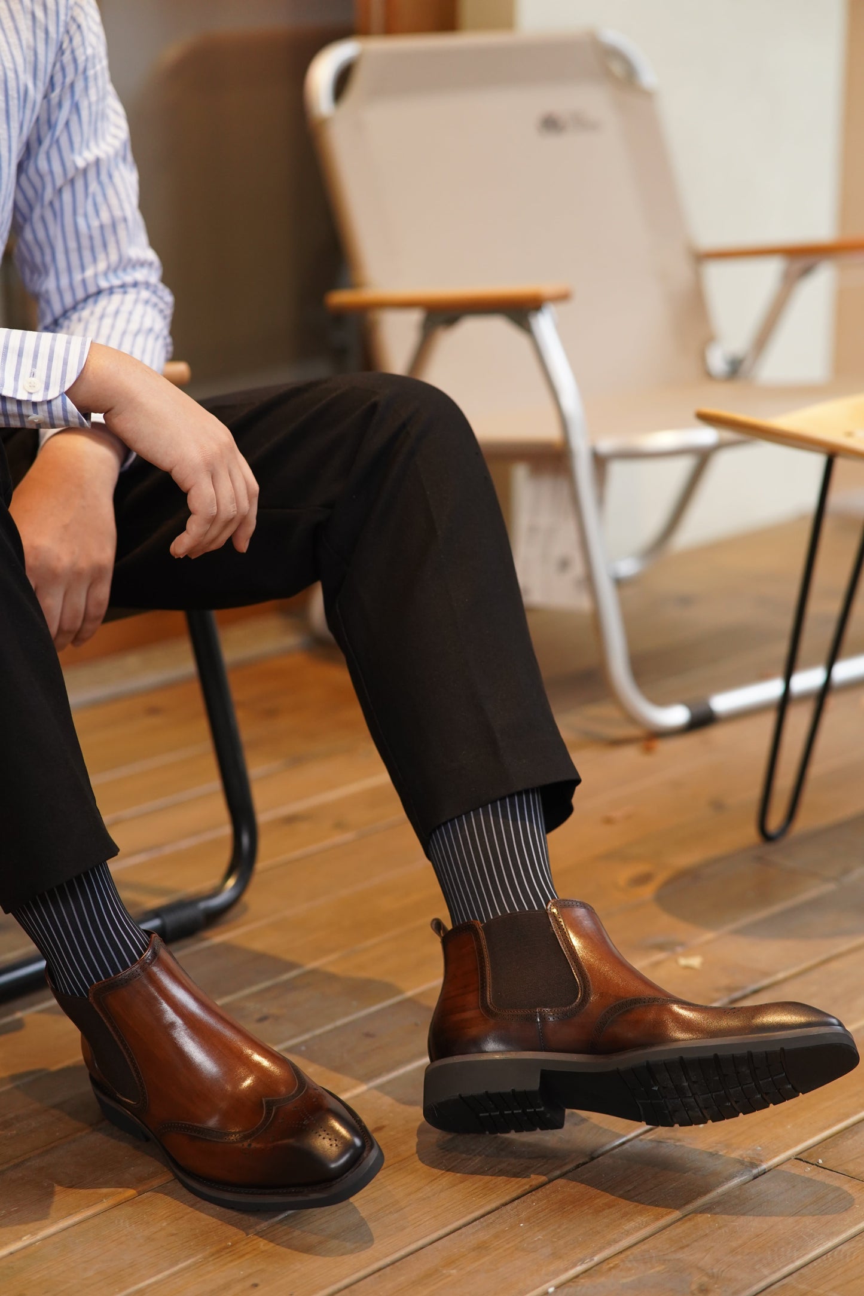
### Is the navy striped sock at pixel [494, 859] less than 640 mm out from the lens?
No

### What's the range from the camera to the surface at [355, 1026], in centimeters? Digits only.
180.4

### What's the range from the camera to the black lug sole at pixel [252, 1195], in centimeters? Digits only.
150.5

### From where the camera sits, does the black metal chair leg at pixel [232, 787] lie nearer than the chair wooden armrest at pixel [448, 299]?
Yes

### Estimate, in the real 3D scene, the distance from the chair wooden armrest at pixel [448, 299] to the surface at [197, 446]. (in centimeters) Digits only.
91.2

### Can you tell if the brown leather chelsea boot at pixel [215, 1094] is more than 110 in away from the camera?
No

